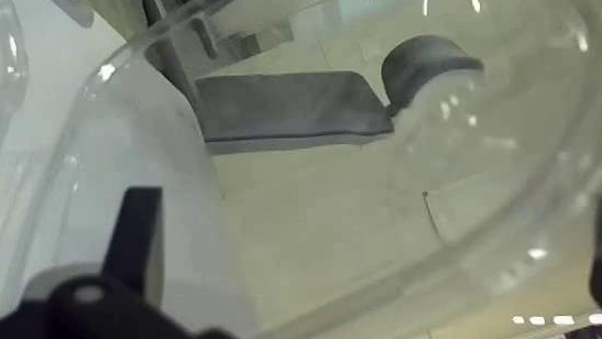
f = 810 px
1. Guess how far the spot at (x=63, y=85) is from the lens. Answer in a sentence.
The camera is separated from the spot at (x=63, y=85) by 50.9 cm.
2. What depth would a depth sensor at the camera report for the spot at (x=126, y=287)? Answer in a sentence.
The spot at (x=126, y=287) has a depth from the camera of 11.7 cm.
3. which one closer to camera, the spot at (x=0, y=176) or the spot at (x=45, y=139)? Answer in a sentence.
Between the spot at (x=0, y=176) and the spot at (x=45, y=139), the one that comes first in depth is the spot at (x=0, y=176).
4. Please tell me whether the spot at (x=77, y=57) or the spot at (x=22, y=63) is farther from the camera. Answer in a sentence.
Of the spot at (x=77, y=57) and the spot at (x=22, y=63), the one farther from the camera is the spot at (x=77, y=57).
